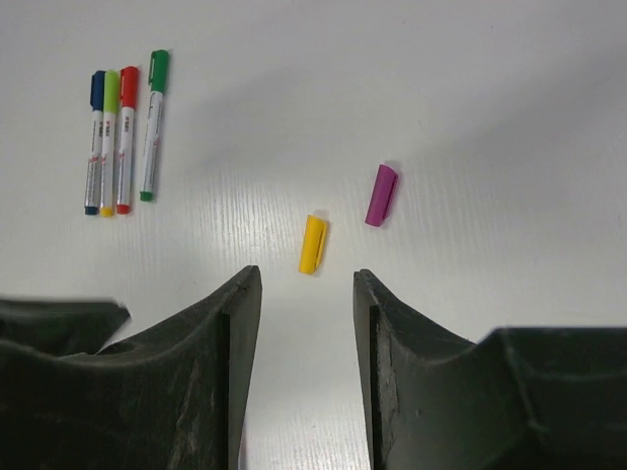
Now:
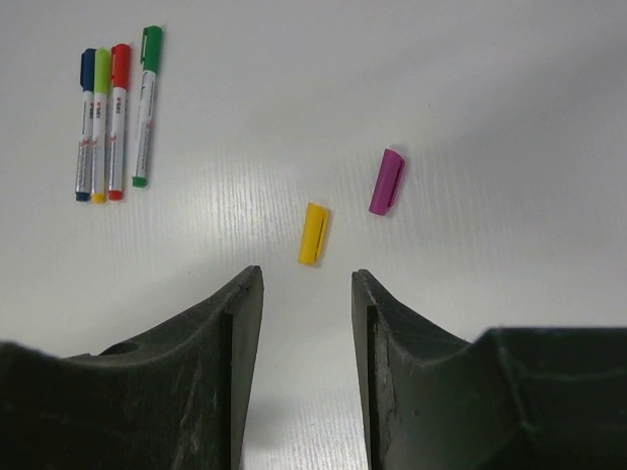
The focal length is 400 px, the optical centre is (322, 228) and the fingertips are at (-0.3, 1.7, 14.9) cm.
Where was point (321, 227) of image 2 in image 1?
[321, 237]
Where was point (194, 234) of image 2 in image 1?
[199, 245]
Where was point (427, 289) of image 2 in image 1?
[421, 295]
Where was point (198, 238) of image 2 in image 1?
[202, 249]
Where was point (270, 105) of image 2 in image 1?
[272, 123]
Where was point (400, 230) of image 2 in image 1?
[395, 240]
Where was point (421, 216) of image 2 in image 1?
[414, 226]
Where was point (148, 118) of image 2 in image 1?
[155, 135]
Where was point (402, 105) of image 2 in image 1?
[396, 123]
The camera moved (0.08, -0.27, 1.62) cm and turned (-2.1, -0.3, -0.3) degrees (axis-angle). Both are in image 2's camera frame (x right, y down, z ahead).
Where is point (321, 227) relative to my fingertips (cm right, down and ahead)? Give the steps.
In image 1: (321, 237)
Lens distortion: small
Without the rotation = (321, 237) rotated by (2.1, 0.3, 0.3) degrees = (323, 222)
Shift in y = 222 − 227 = -5 px, too small to triangulate
Depth by eye ≈ 27.1 cm
Right of the camera = (x − centre x) × depth / focal length = (321 − 322) × 27.1 / 400 = -0.1 cm
Down from the camera = (y − centre y) × depth / focal length = (227 − 228) × 27.1 / 400 = -0.1 cm
From the fingertips = (right, down, depth) − fingertips = (-0.1, -0.1, 27.1) − (-0.3, 1.7, 14.9) = (0.2, -1.8, 12.2) cm
Would the fingertips close on that exact spot? no
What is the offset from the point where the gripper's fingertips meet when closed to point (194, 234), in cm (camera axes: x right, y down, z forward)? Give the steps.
In image 1: (199, 245)
Lens distortion: small
Without the rotation = (199, 245) rotated by (2.1, 0.3, 0.3) degrees = (201, 230)
Shift in x = 201 − 194 = 7 px, too small to triangulate
Depth by eye ≈ 31.0 cm
Right of the camera = (x − centre x) × depth / focal length = (194 − 322) × 31.0 / 400 = -9.9 cm
Down from the camera = (y − centre y) × depth / focal length = (234 − 228) × 31.0 / 400 = 0.5 cm
From the fingertips = (right, down, depth) − fingertips = (-9.9, 0.5, 31.0) − (-0.3, 1.7, 14.9) = (-9.6, -1.2, 16.1) cm
Would the fingertips close on that exact spot? no
